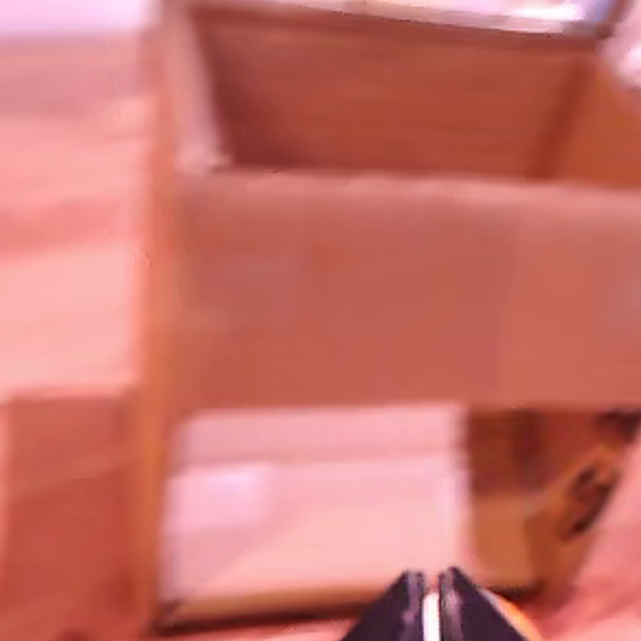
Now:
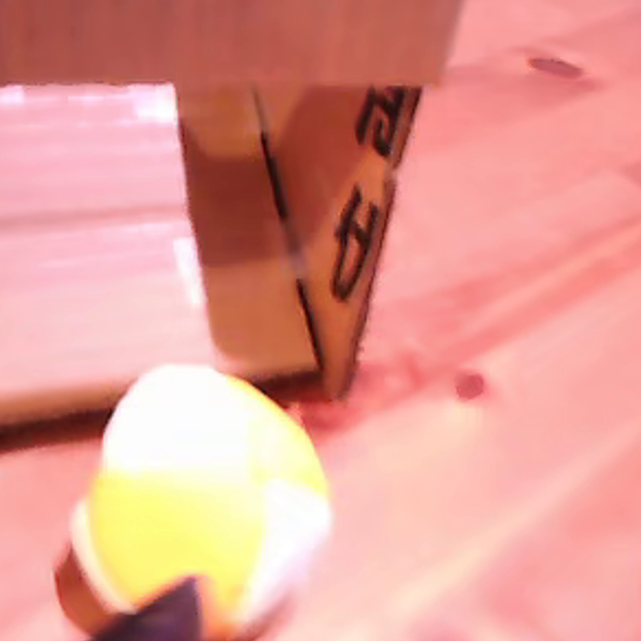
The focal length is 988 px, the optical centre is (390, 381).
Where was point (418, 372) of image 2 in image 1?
[614, 596]
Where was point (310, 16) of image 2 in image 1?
[582, 368]
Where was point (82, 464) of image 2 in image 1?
out of view
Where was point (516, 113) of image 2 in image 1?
out of view
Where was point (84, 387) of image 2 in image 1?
[371, 583]
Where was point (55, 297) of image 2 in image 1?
[358, 513]
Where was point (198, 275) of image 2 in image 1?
[458, 503]
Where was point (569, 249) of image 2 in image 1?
out of view
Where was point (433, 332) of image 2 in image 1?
[631, 560]
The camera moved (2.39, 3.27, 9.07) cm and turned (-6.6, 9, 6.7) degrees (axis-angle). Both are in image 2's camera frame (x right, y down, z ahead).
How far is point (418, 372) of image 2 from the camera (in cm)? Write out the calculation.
Match in image 1: (614, 596)
Lens distortion: small
Without the rotation = (614, 596) rotated by (6.6, -9, -6.7) degrees = (469, 458)
Disparity in y = 458 − 372 = 86 px
Pixels from centre = 458 − 381 = 77 px
Depth = (focal length × move down − pixels from centre × move ahead) / disparity = (988 × 3.27 − 77 × 9.07) / 86 = (3230.76 − 698.39) / 86 = 2532.37 / 86 = 29.4 cm
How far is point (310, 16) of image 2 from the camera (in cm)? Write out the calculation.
Match in image 1: (582, 368)
Lens distortion: small
Without the rotation = (582, 368) rotated by (6.6, -9, -6.7) degrees = (416, 242)
Disparity in y = 242 − 16 = 226 px
Pixels from centre = 242 − 381 = -139 px
Depth = (focal length × move down − pixels from centre × move ahead) / disparity = (988 × 3.27 − (-139) × 9.07) / 226 = (3230.76 − (-1260.73)) / 226 = 4491.49 / 226 = 19.9 cm
